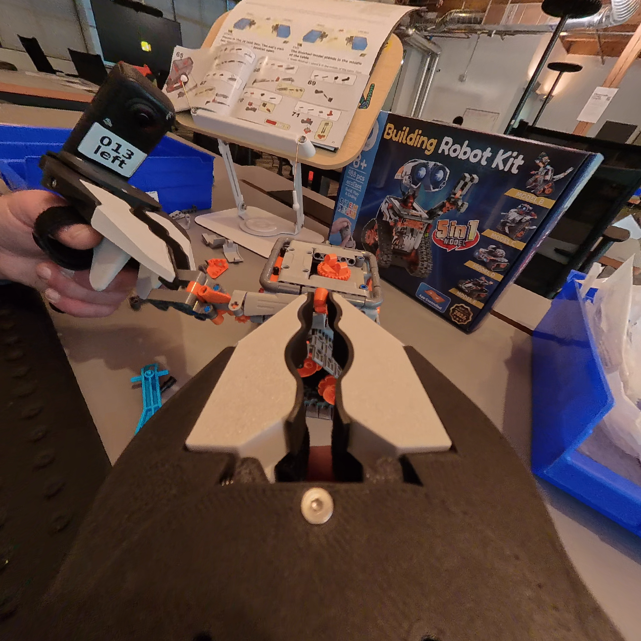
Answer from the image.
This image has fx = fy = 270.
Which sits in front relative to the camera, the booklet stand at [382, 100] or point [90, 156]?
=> point [90, 156]
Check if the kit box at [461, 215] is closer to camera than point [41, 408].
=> no
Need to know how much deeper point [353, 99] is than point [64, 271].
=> about 18.3 centimeters
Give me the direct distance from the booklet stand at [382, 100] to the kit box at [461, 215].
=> about 21.1 centimeters
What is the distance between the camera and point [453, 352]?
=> about 35.3 centimeters
